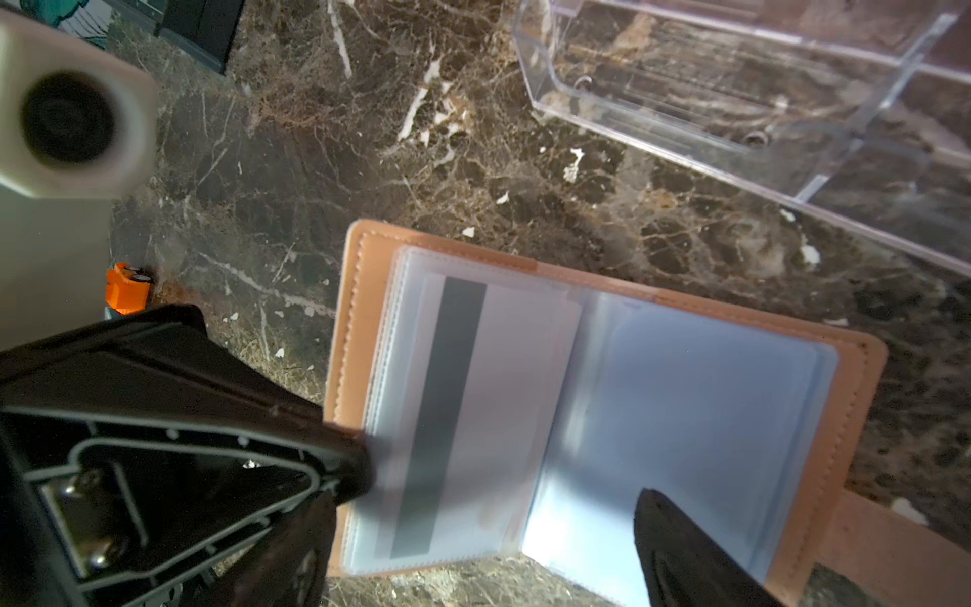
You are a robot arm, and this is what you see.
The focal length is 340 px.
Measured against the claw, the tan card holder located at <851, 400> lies right.
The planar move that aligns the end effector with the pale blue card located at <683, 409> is 6 centimeters to the right and 1 centimeter up.
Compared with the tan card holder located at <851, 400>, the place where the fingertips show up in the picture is lower.
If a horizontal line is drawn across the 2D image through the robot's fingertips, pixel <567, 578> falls below it.
